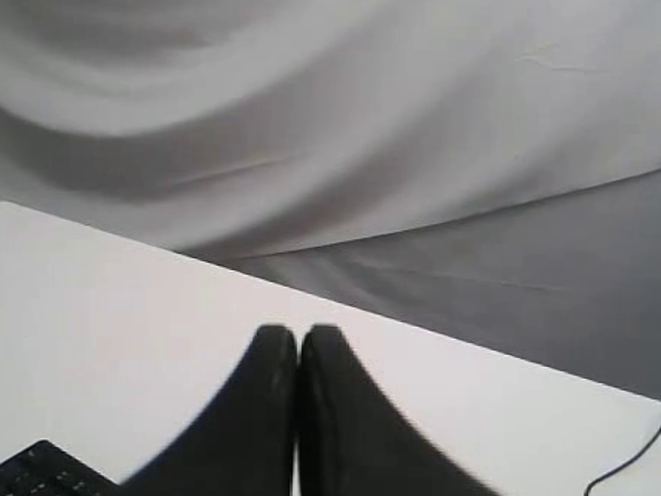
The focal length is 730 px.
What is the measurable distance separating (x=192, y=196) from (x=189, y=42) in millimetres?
328

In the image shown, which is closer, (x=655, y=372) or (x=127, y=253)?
(x=127, y=253)

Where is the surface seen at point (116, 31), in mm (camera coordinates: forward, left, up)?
(1506, 451, 456)

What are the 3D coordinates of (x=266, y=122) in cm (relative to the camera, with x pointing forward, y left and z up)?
(140.1, 12.3, 24.3)

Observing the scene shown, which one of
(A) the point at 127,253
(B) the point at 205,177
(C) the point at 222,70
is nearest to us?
(A) the point at 127,253

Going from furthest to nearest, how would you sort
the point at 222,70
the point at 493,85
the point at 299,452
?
the point at 222,70 → the point at 493,85 → the point at 299,452

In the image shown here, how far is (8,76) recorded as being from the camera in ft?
5.623

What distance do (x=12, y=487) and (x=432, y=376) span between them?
378 millimetres

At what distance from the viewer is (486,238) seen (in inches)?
50.48

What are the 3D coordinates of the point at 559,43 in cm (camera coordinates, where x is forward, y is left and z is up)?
(111.2, -34.2, 30.7)

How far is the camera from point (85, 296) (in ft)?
2.808

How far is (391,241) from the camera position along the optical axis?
137.5 centimetres

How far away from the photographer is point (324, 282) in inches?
58.29

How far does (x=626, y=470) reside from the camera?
59.5cm

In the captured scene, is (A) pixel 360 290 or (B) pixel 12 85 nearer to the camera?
(A) pixel 360 290

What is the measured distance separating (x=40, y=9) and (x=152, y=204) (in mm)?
499

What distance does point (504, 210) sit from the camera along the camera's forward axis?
124.7cm

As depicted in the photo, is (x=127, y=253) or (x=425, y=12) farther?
(x=425, y=12)

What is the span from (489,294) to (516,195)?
0.193 metres

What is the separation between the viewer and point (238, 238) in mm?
1534

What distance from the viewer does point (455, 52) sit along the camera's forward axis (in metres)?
1.185

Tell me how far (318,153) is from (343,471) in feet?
4.311

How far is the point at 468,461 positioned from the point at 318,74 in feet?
2.855
